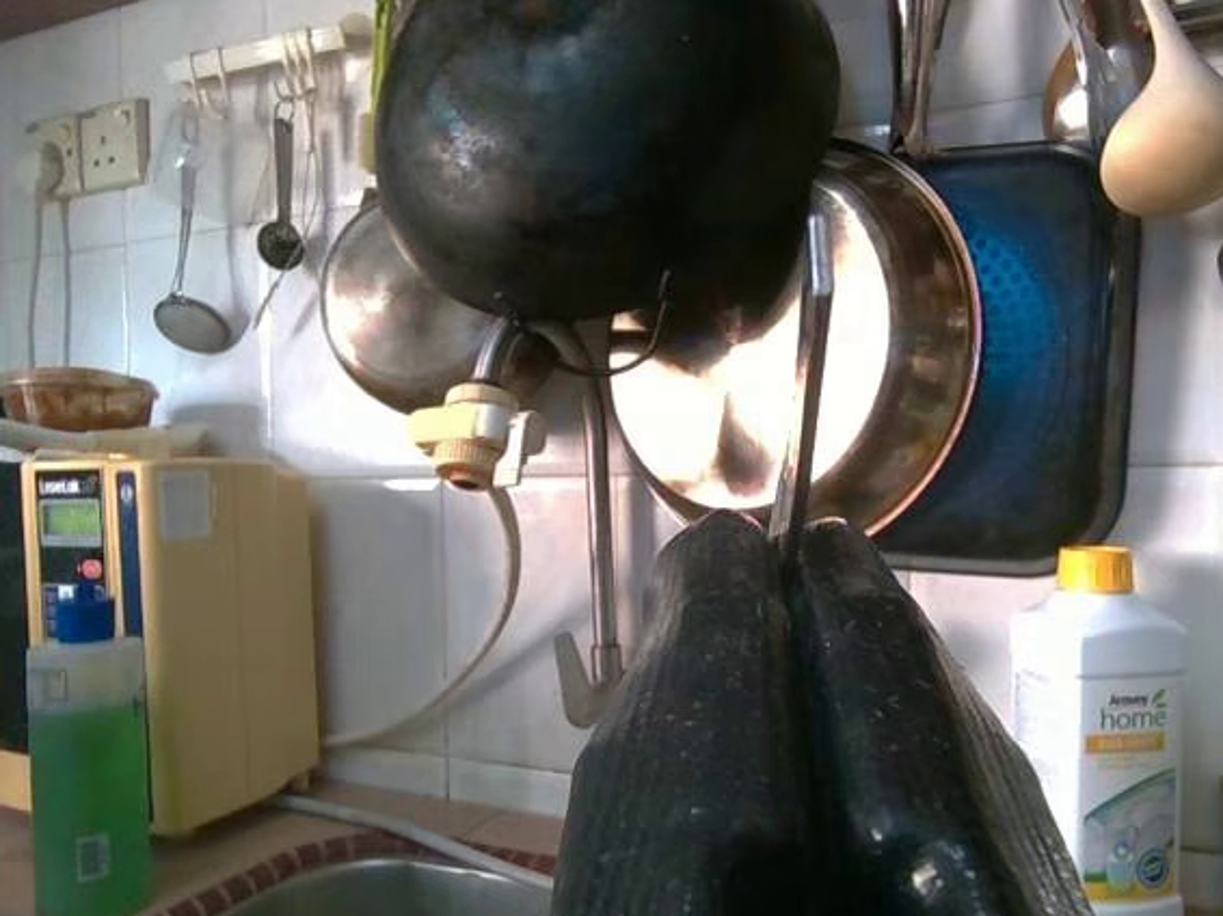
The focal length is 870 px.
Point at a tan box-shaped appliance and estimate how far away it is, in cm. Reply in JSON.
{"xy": [199, 547], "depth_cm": 63.4}
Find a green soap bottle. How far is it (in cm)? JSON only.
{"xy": [89, 733], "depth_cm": 52.4}
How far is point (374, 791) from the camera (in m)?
0.743
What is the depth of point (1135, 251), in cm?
51.3
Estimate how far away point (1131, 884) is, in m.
0.469
